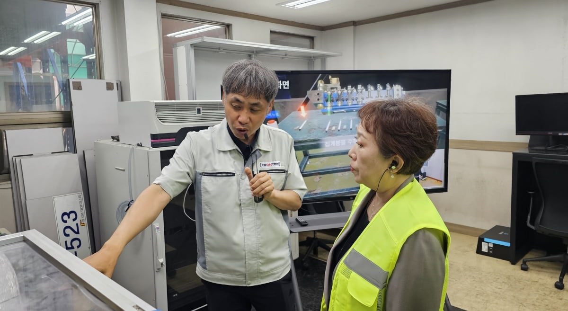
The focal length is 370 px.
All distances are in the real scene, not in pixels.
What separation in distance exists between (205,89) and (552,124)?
3.65 m

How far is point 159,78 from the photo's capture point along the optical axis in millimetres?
3828

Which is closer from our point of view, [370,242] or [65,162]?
[370,242]

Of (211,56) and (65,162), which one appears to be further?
(211,56)

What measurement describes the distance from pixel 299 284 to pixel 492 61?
3215 millimetres

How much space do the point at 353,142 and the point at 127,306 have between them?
230 centimetres

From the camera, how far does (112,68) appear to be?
367 cm

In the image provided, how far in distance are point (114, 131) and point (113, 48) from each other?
863mm

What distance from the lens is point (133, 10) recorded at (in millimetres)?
3578

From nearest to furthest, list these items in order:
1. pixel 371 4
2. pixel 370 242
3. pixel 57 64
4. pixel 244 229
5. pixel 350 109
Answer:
pixel 370 242 < pixel 244 229 < pixel 350 109 < pixel 57 64 < pixel 371 4

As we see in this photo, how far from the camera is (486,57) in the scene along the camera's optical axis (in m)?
4.20

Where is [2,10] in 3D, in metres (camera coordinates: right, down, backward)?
(-2.34, -1.20, -3.09)

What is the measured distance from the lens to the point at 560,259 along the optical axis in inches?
132

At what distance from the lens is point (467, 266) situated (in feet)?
11.8

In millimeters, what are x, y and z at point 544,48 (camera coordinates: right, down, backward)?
(2672, -1097, -3828)

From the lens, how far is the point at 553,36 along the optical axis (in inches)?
148

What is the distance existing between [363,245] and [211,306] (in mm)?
735

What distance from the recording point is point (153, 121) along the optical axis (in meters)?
2.23

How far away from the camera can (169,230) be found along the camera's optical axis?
247 cm

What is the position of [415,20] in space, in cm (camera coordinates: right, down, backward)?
(167, -171, -472)

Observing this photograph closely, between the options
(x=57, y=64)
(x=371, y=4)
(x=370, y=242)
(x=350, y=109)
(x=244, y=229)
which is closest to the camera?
(x=370, y=242)

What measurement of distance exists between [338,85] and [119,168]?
1.64 metres

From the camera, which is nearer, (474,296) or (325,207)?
(474,296)
